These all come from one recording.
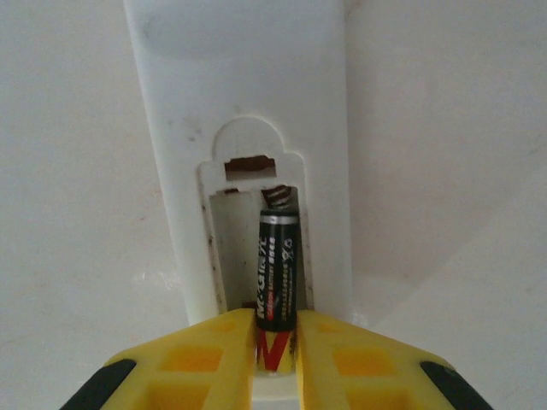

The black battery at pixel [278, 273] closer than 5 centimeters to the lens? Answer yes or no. No.
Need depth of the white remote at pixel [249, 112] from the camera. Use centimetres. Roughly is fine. 8
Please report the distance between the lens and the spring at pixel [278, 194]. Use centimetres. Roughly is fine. 8
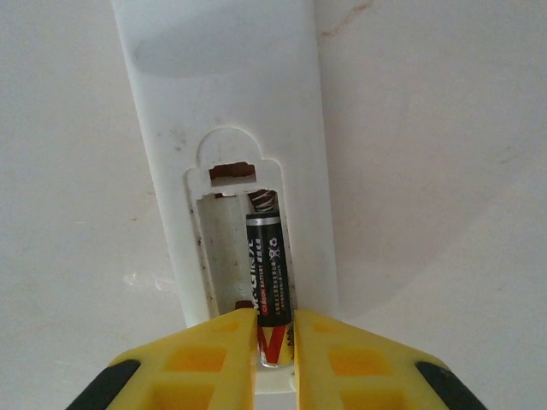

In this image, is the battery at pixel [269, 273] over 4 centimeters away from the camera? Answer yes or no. Yes.
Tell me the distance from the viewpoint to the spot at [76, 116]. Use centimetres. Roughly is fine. 10
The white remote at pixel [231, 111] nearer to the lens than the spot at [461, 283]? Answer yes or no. Yes.
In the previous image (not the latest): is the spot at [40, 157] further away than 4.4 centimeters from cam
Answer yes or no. Yes.
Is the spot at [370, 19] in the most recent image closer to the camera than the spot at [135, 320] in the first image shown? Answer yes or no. Yes.
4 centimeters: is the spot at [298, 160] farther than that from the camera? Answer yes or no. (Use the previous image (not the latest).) Yes.
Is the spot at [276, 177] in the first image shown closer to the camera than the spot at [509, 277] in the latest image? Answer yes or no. Yes.
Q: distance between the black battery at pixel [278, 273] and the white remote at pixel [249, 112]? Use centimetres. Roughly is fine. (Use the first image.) 4
